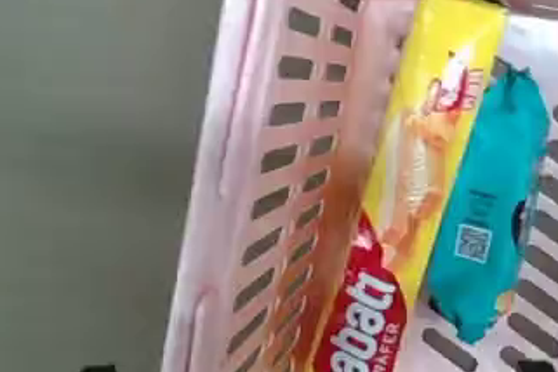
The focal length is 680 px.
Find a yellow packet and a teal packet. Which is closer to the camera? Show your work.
Yellow packet: at (452, 42), depth: about 24.6 cm
Teal packet: at (480, 242), depth: about 29.8 cm
Depths: 24.6 < 29.8
Answer: yellow packet
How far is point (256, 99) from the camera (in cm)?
21.1
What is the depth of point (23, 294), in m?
0.376
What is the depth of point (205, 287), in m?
0.210
